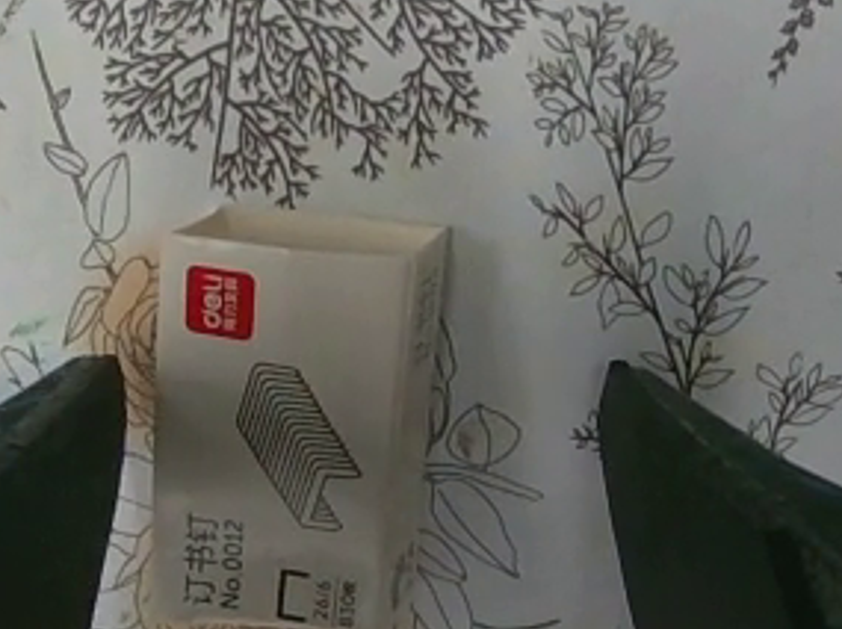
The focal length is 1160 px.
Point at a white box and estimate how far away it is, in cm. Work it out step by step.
Position in the image: (299, 320)
Edge pixels: (269, 624), (308, 212)
Size in pixels = √((308 − 269)² + (624 − 212)²) = 414 px
True size ≈ 5.3 cm
Depth = focal length × true size ÷ size in pixels = 1160 × 5.3 ÷ 414 = 14.9 cm
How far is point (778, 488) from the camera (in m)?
0.099
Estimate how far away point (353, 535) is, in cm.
14.5
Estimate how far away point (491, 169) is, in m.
0.147
